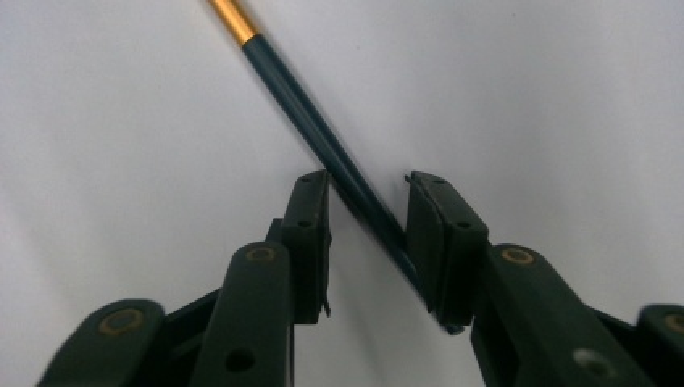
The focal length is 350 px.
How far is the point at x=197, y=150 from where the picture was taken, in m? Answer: roughly 0.11 m
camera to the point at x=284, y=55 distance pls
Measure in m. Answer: roughly 0.10 m
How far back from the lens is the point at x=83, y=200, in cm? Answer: roughly 11 cm
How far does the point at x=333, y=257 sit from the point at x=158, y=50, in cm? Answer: roughly 8 cm
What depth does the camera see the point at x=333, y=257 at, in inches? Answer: roughly 4 in
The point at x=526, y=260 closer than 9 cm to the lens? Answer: yes
